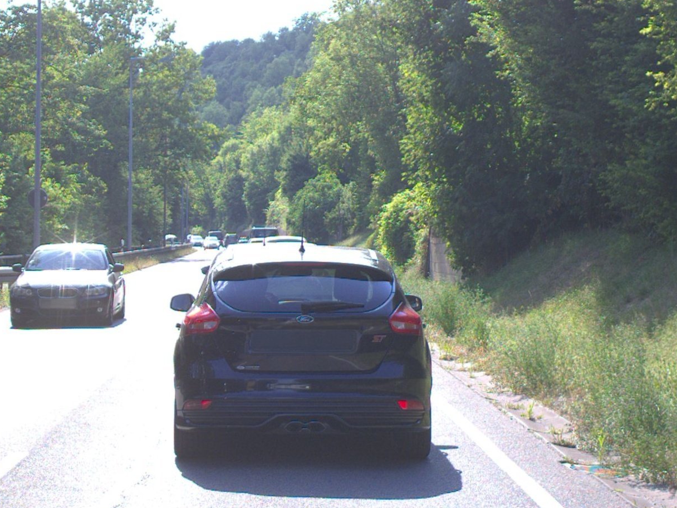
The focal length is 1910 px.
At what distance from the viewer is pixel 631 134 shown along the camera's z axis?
3178 cm

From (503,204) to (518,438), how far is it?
2512 cm

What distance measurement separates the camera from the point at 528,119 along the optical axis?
39294 mm

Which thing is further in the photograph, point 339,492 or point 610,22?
point 610,22

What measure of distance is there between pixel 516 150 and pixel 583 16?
30.9ft

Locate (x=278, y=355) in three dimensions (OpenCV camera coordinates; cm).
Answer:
(-39, 66, 1243)

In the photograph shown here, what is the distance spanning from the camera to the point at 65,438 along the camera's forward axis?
14.4m

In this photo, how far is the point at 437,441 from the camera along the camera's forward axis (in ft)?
42.3

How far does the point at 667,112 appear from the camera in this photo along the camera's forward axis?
85.1 feet

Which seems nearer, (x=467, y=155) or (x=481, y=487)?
(x=481, y=487)

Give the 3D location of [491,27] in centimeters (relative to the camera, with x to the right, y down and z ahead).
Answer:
(316, -466, 3967)

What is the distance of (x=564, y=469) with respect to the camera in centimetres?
1255

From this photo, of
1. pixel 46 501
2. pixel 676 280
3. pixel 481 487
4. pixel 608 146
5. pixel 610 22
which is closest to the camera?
pixel 46 501

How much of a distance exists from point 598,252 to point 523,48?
415 centimetres

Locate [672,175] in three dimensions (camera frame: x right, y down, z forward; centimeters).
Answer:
(490, -114, 2817)

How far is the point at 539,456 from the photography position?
13304 millimetres

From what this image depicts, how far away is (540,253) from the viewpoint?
3824 centimetres

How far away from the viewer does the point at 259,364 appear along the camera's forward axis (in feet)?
40.8

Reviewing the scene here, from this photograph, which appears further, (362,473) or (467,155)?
(467,155)

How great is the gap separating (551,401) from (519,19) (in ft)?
52.3

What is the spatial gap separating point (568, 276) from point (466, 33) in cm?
733

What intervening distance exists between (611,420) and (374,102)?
6405 centimetres

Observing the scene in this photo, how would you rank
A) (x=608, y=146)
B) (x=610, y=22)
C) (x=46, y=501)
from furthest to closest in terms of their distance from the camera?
1. (x=608, y=146)
2. (x=610, y=22)
3. (x=46, y=501)
